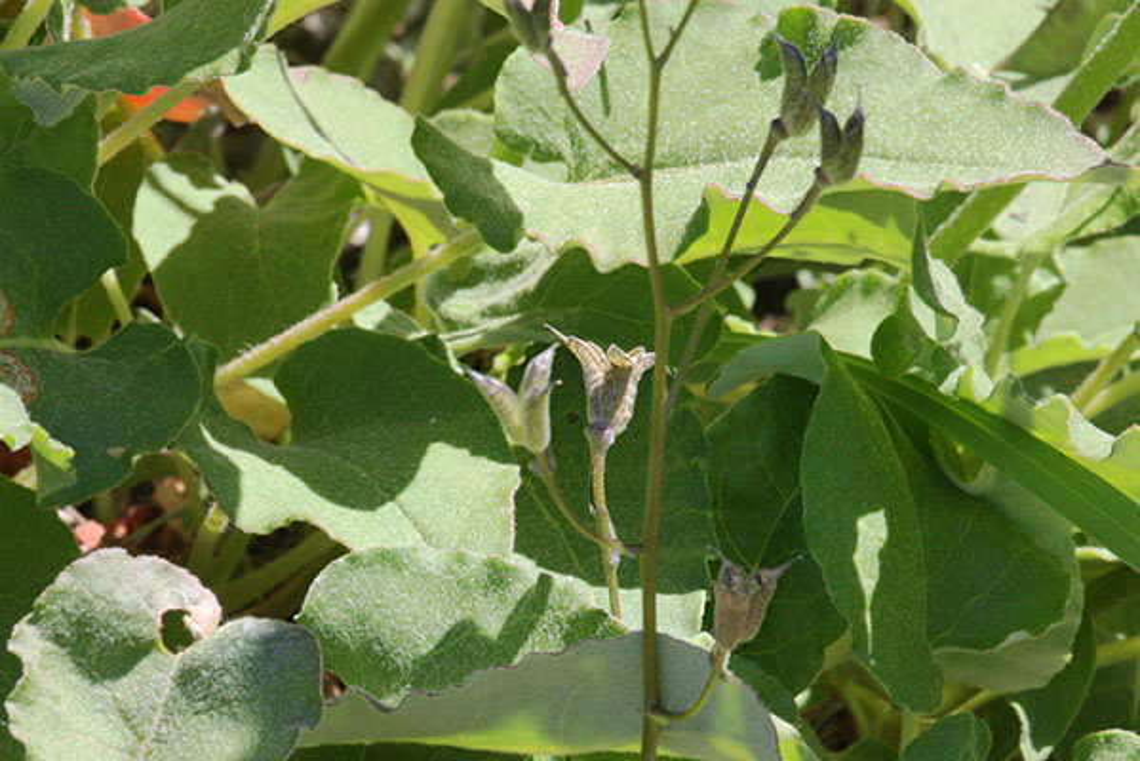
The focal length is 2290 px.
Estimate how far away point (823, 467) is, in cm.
34.6
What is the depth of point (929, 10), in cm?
44.1
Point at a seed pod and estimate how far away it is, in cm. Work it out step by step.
Pixel: (743, 602)
Opposite edges: (720, 645), (792, 558)
Apparent span = √((792 - 720)² + (645 - 558)²) = 113 px
Actual span ≈ 1.3 cm
Depth = focal length · actual span / apparent span = 2290 · 1.3 / 113 = 26.3 cm
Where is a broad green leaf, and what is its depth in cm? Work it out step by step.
Pixel: (866, 537)
Opposite edges: (821, 347), (912, 708)
Apparent span = √((912 - 821)² + (708 - 347)²) = 372 px
Actual span ≈ 5.6 cm
Depth = focal length · actual span / apparent span = 2290 · 5.6 / 372 = 34.5 cm
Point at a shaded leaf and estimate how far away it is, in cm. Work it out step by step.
Pixel: (366, 449)
Opposite edges: (187, 430), (514, 468)
Apparent span = √((514 - 187)² + (468 - 430)²) = 329 px
Actual span ≈ 4.9 cm
Depth = focal length · actual span / apparent span = 2290 · 4.9 / 329 = 34.1 cm
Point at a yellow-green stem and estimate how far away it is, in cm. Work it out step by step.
Pixel: (345, 309)
Opposite edges: (214, 381), (478, 236)
Apparent span = √((478 - 214)² + (381 - 236)²) = 301 px
Actual span ≈ 4.9 cm
Depth = focal length · actual span / apparent span = 2290 · 4.9 / 301 = 37.3 cm
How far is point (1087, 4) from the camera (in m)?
0.47
